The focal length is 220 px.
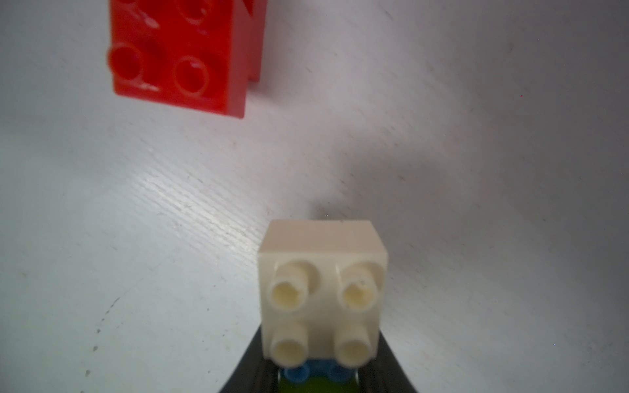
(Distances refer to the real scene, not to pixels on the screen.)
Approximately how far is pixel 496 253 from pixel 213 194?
160mm

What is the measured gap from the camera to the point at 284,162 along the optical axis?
0.107 meters

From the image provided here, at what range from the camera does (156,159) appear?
0.338ft

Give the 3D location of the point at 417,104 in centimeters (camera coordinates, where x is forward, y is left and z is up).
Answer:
(10.4, -4.9, 4.0)

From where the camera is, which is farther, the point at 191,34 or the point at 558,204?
the point at 558,204

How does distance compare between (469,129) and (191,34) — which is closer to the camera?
(191,34)

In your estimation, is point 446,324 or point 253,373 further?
point 446,324

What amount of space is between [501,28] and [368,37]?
61mm

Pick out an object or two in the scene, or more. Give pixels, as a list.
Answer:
- cream-white brick (323, 292)

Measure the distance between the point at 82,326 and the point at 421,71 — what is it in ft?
0.717

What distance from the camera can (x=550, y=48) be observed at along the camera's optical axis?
10.2cm

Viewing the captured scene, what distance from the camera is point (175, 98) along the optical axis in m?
0.067

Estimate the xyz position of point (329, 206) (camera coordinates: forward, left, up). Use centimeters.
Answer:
(11.4, -0.8, -0.5)

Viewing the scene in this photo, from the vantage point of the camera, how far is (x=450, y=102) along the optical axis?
0.345 ft

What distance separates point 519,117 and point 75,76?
8.02 inches

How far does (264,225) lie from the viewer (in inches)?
4.53

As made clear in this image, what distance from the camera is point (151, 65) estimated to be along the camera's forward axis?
6.3 cm

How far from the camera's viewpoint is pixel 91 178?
104 mm
